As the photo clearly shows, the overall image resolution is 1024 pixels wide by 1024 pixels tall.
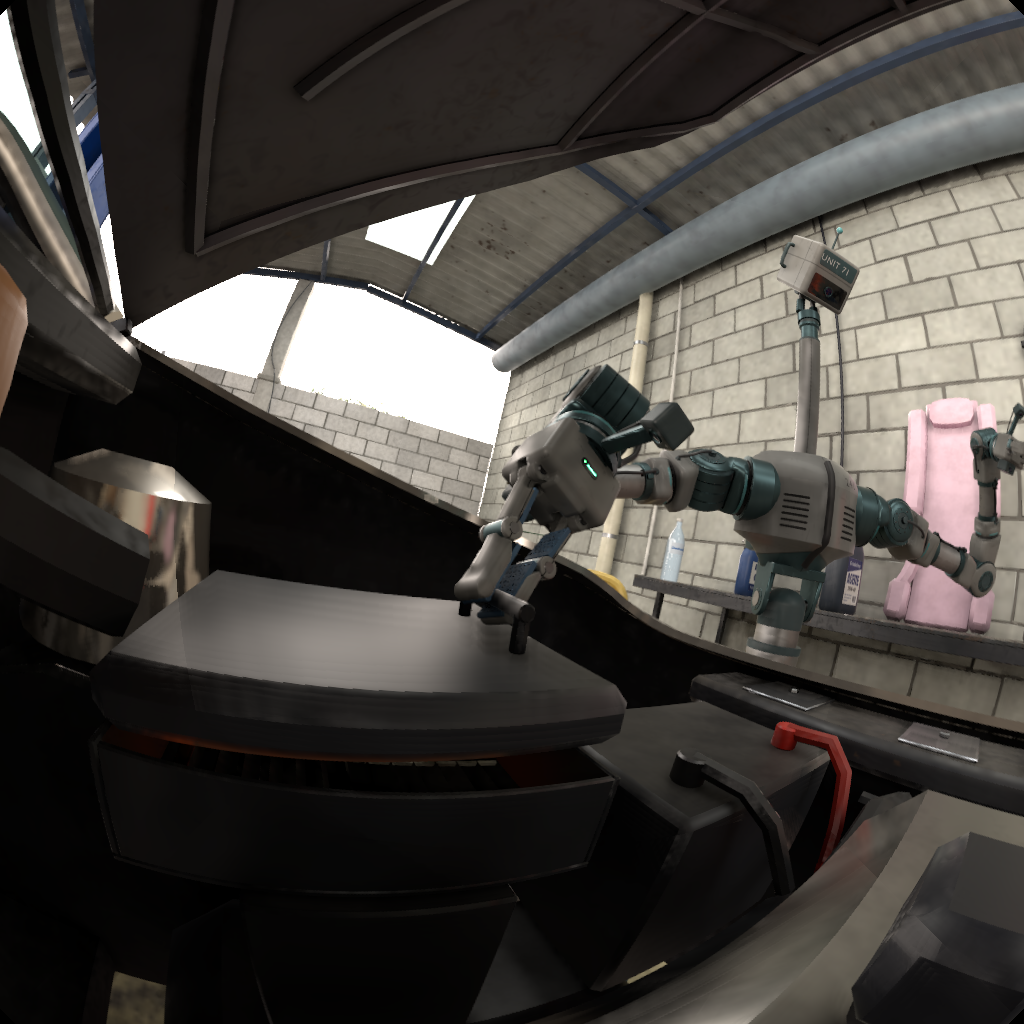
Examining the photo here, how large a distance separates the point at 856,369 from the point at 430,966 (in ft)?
7.877

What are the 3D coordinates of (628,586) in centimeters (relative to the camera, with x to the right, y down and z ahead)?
(77.7, 49.7, 277.0)

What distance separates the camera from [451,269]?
4.142 m

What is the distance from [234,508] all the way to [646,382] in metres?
3.031

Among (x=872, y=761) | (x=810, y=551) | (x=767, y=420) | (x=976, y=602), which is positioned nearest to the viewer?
(x=872, y=761)

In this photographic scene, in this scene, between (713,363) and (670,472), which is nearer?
(670,472)

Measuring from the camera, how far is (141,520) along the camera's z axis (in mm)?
251

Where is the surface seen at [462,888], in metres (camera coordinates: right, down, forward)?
(-0.022, 0.165, 0.137)

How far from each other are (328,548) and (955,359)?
2336 millimetres

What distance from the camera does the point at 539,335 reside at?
4.306 metres

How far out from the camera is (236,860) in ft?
0.320

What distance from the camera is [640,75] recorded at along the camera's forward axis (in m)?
0.362

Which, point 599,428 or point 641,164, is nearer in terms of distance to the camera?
point 599,428

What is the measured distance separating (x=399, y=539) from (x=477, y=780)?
0.489m

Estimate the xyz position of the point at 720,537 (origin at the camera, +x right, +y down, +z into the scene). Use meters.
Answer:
(1.151, 0.141, 2.183)

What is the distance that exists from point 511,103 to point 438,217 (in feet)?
12.191

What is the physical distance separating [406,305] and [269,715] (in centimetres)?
570.9

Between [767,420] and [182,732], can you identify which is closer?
[182,732]

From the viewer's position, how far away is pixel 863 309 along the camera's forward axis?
1.493m

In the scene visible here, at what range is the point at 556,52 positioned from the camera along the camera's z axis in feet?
0.959

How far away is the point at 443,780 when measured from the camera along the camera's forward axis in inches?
7.21

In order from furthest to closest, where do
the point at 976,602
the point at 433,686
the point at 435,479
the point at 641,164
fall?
the point at 435,479, the point at 641,164, the point at 976,602, the point at 433,686

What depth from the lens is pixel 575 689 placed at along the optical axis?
168 millimetres
